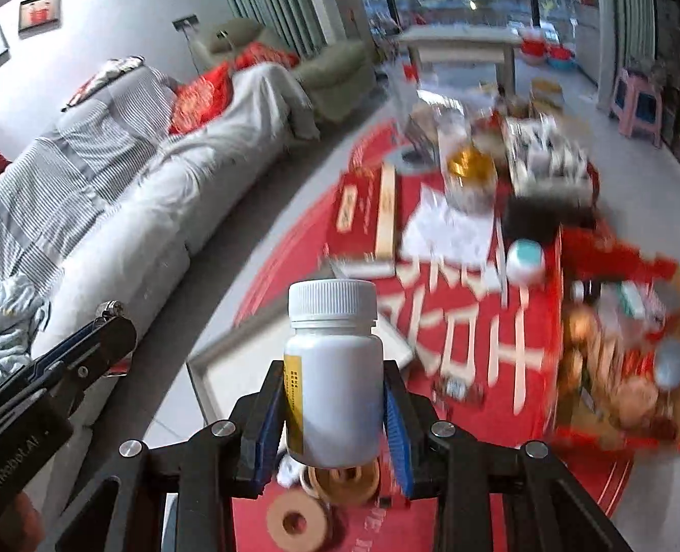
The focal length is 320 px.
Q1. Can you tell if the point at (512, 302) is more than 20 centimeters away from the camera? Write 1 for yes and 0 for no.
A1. 1

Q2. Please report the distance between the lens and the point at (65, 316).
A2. approx. 69.1 centimeters

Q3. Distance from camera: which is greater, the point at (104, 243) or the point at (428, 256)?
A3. the point at (104, 243)

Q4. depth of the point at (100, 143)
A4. approx. 110.7 centimeters

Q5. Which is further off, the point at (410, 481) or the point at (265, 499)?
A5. the point at (265, 499)

